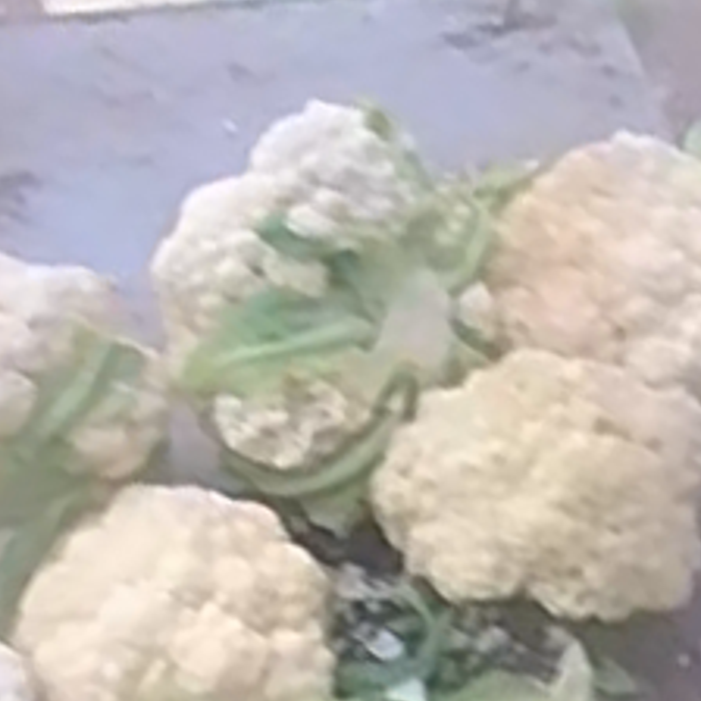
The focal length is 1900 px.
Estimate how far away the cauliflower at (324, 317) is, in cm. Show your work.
Opposite edges: (493, 184), (257, 492)
Real size ≈ 19.2 cm
Apparent size = √((493 - 257)² + (492 - 184)²) = 388 px
Depth = focal length × real size / apparent size = 1900 × 19.2 / 388 = 94.0 cm
